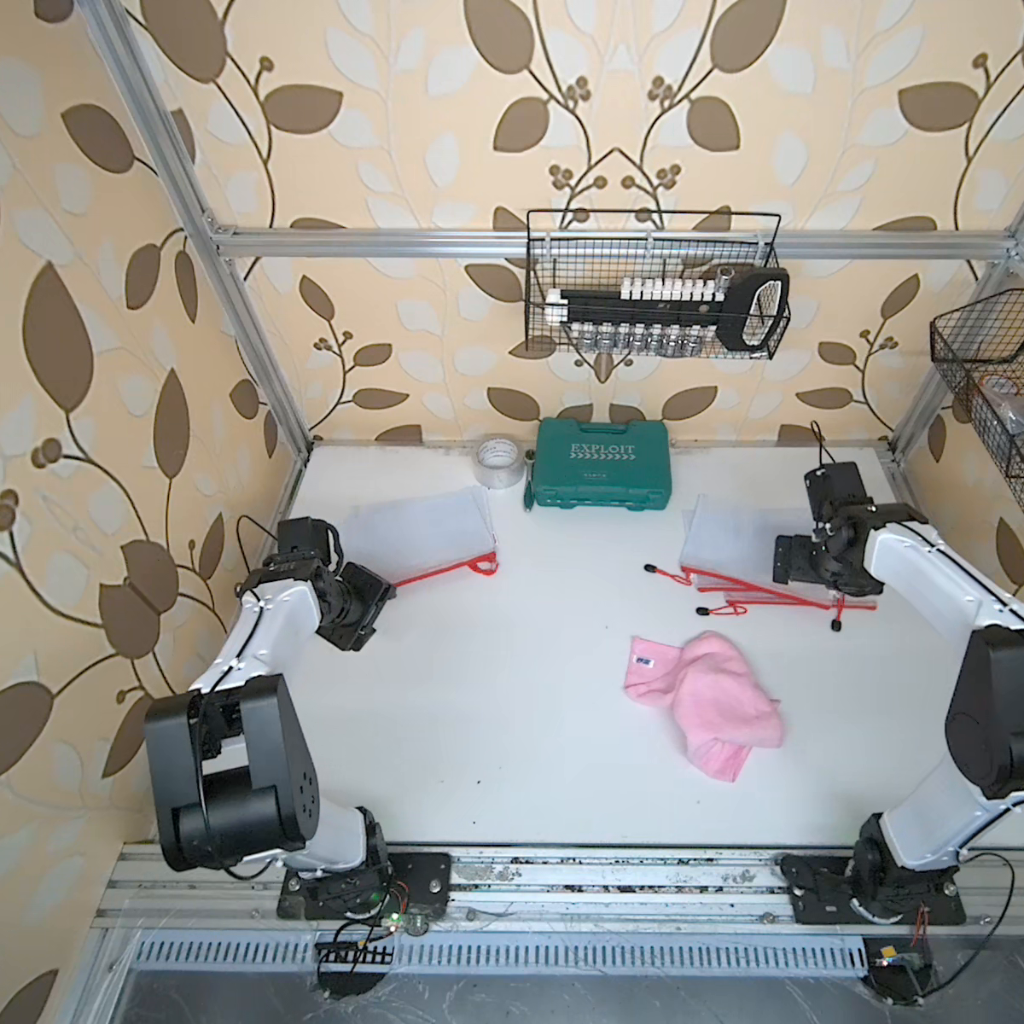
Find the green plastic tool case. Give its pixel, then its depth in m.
(625, 465), 1.149 m
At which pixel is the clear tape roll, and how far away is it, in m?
(499, 462), 1.192 m
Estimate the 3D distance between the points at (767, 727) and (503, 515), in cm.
54.8
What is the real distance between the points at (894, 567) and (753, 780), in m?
0.395
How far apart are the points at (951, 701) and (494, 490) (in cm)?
80.5
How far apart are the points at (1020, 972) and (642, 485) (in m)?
0.779
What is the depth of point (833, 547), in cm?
69.7
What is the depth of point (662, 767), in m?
0.855
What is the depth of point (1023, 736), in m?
0.468
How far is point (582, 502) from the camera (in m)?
1.107
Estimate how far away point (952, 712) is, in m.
0.516
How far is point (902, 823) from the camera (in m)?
0.636
